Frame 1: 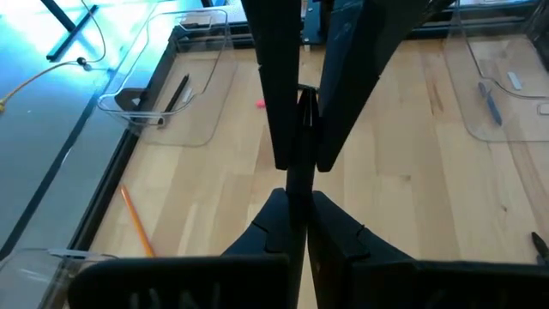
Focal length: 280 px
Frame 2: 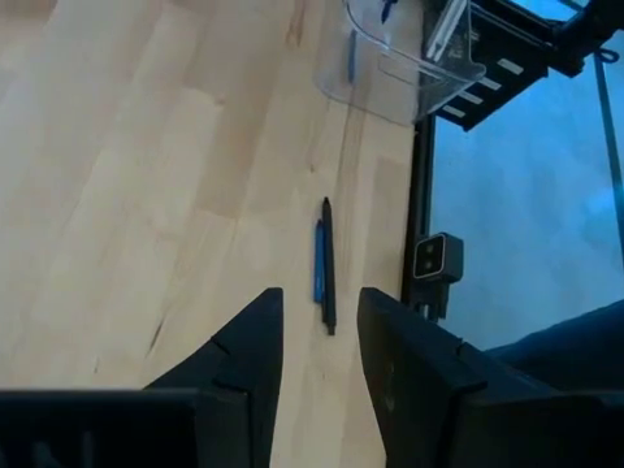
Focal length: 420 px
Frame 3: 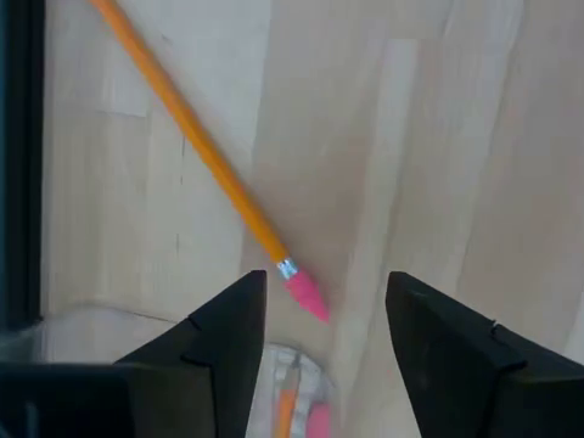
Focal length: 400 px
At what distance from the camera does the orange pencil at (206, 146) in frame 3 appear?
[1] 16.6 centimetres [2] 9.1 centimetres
1
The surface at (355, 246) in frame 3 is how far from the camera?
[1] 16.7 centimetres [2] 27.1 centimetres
1
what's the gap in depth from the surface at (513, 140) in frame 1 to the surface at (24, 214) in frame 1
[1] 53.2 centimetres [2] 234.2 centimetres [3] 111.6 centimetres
3
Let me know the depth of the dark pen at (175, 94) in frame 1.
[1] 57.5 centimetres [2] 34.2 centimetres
1
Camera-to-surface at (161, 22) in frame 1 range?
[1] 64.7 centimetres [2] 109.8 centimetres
1
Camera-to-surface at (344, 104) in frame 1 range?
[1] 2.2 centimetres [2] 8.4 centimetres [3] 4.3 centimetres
2
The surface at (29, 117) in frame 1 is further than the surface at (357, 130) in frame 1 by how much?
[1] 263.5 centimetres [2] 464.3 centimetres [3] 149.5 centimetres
3
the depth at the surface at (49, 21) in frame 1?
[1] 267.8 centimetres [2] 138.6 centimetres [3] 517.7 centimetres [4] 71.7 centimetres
1
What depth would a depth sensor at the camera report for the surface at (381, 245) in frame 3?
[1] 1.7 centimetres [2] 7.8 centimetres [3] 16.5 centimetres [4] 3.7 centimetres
3
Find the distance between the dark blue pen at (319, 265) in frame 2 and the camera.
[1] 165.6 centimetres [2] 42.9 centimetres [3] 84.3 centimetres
2
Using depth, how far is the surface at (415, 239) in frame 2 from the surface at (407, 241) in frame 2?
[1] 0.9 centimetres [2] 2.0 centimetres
1
